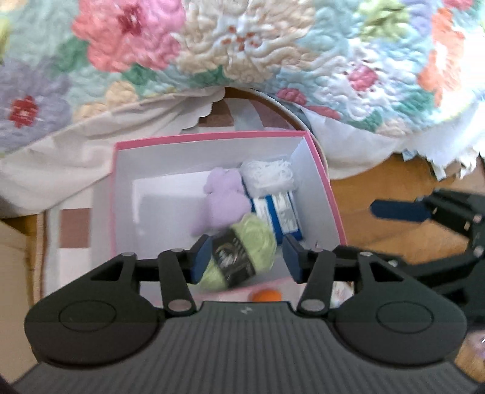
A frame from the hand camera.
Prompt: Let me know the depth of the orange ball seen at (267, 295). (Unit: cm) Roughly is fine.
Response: 29 cm

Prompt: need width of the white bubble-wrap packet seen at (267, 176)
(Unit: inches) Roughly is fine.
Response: 2 in

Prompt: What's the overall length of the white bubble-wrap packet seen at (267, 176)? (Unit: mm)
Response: 84 mm

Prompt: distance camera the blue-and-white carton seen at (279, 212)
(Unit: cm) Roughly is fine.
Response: 36 cm

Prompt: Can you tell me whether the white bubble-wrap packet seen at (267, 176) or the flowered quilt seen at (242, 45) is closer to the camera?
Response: the flowered quilt

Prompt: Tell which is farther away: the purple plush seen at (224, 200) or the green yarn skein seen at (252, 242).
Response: the purple plush

